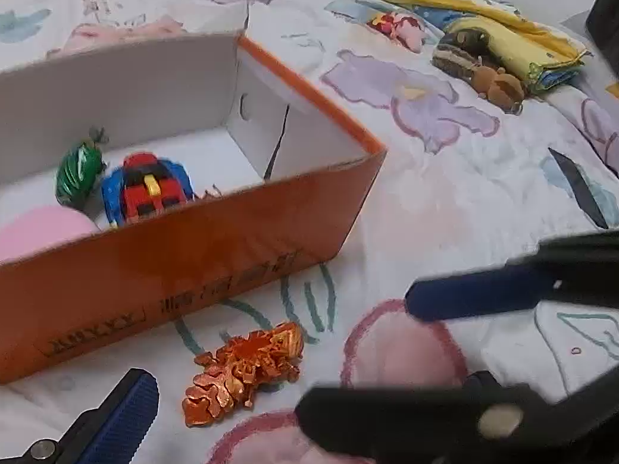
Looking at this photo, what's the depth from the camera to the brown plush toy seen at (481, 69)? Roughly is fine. 21 inches
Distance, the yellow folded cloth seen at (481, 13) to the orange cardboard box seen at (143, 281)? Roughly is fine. 34 inches
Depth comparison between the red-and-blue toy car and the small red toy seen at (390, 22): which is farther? the small red toy
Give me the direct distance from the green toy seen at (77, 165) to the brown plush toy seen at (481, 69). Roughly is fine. 26 inches
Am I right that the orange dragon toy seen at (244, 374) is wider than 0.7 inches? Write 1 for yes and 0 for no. 1
